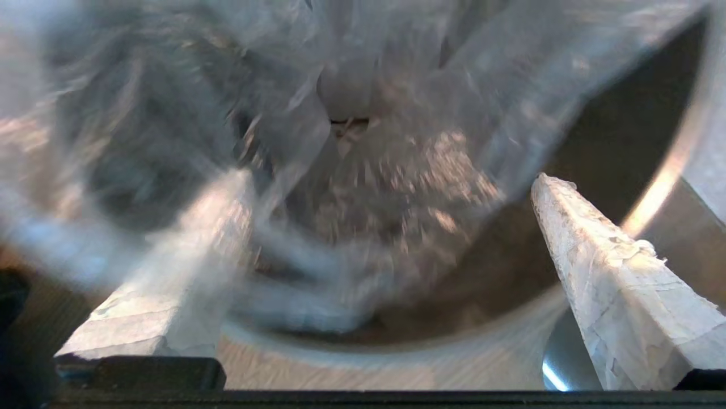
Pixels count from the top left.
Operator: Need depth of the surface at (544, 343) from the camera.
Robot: 44.7 centimeters.
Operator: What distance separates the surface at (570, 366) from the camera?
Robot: 41.5 centimeters.
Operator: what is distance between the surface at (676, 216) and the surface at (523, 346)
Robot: 23.4 centimeters.
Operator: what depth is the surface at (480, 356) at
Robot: 45.2 centimeters.
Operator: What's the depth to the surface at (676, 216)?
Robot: 41.9 centimeters.
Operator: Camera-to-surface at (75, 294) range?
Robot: 44.0 centimeters.
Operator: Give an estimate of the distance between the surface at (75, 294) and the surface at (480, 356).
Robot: 50.1 centimeters.
